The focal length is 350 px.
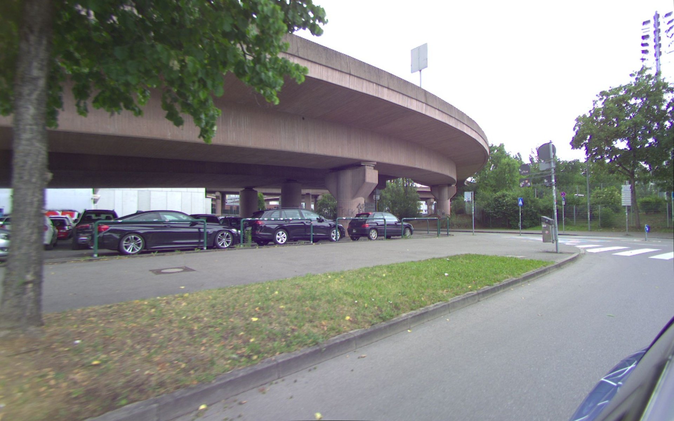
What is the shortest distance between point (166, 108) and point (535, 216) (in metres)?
43.9

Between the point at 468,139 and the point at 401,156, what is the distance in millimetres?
8194

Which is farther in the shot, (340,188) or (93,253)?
(340,188)

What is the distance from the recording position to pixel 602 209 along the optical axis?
3453 centimetres

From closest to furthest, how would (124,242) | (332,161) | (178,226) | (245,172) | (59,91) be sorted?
(59,91)
(124,242)
(178,226)
(332,161)
(245,172)

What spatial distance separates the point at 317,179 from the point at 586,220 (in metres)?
28.7

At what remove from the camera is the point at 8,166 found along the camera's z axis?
19743 mm

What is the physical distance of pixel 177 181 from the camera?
30701 millimetres

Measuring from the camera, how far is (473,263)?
8.06m

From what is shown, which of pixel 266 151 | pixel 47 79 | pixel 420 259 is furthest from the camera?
pixel 266 151

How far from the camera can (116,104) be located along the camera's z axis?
4651mm

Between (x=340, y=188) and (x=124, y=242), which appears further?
(x=340, y=188)

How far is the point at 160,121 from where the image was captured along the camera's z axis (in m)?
14.4

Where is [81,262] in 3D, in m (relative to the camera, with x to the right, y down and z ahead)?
(-6.23, 1.35, 8.65)

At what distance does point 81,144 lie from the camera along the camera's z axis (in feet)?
47.2

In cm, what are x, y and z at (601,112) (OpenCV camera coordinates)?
(2241, -757, 2901)

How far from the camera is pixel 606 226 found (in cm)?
3392

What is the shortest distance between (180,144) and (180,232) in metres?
5.83

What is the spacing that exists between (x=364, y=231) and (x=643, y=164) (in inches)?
1091

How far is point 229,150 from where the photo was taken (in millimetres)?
17442

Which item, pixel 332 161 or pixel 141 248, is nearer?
pixel 141 248

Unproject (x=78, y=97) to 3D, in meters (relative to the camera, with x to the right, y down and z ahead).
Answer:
(-3.46, -1.43, 4.74)

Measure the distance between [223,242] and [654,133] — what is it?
114 ft
